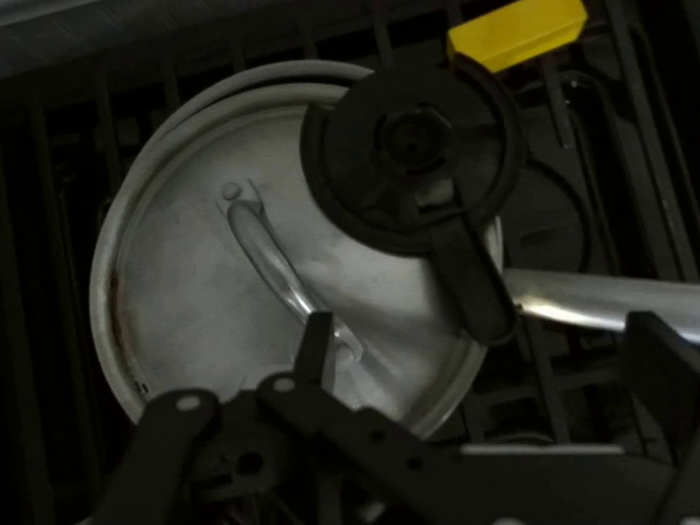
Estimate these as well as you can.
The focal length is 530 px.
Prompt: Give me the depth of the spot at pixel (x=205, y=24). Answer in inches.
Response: 15.5

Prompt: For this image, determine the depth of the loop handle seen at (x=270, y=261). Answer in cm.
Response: 23.8

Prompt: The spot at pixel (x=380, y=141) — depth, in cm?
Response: 24.3

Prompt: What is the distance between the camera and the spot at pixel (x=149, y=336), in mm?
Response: 263

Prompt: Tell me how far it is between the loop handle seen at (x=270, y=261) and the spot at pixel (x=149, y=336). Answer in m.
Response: 0.076

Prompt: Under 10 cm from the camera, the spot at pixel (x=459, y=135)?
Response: no

